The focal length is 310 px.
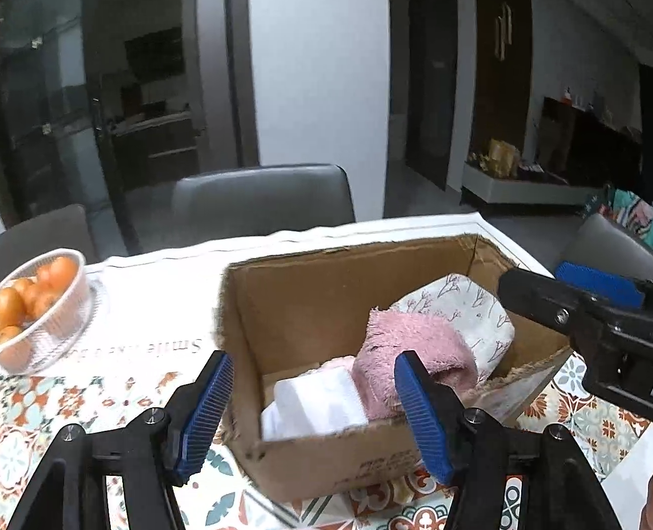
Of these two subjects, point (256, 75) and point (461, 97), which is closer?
point (256, 75)

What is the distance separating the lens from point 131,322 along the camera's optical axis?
1.246 feet

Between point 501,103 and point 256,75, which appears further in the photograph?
point 501,103

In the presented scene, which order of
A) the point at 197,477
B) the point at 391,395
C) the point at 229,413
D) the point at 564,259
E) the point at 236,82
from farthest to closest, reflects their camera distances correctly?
the point at 236,82 → the point at 564,259 → the point at 197,477 → the point at 391,395 → the point at 229,413

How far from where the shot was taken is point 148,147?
8.788 ft

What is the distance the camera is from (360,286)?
0.265 meters

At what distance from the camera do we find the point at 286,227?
1.968 ft

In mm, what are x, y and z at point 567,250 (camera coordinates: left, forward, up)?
(-496, 491, 36)

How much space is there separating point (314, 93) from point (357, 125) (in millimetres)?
240

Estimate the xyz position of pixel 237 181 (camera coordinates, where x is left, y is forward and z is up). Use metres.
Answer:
(0.175, 0.576, 0.167)

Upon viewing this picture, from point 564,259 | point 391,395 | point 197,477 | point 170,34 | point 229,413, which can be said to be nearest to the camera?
point 229,413

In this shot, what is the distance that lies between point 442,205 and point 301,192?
7.214ft

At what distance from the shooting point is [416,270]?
0.271 m

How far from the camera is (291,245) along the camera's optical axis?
544mm

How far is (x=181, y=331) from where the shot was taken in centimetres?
37.1

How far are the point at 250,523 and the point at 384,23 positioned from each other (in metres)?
1.548

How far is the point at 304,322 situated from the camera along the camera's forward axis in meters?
0.275

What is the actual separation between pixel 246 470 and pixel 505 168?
2.556 metres

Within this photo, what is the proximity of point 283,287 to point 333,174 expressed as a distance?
403mm

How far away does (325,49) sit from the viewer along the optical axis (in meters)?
1.054

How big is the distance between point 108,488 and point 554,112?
3308mm

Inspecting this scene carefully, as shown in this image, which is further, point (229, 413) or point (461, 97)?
point (461, 97)

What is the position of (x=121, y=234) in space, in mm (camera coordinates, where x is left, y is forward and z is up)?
(1090, 1375, 176)
